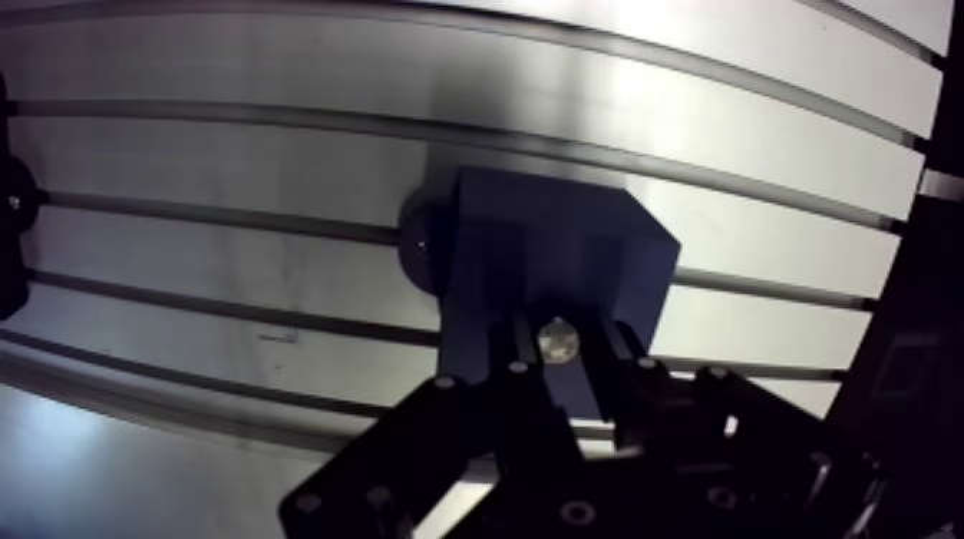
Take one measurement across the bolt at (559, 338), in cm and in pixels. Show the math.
Actual span ≈ 1.5 cm
Opposite edges: (559, 317), (559, 363)
Span in the image = 363 − 317 = 46 px
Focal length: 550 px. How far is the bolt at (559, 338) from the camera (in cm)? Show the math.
Depth = focal length × actual span ÷ span in the image = 550 × 1.5 ÷ 46 = 17.9 cm
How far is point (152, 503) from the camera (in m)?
0.31
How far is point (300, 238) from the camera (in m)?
0.25
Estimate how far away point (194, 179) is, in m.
0.23
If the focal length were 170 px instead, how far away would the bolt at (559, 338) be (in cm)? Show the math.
Depth = focal length × actual span ÷ span in the image = 170 × 1.5 ÷ 46 = 5.5 cm
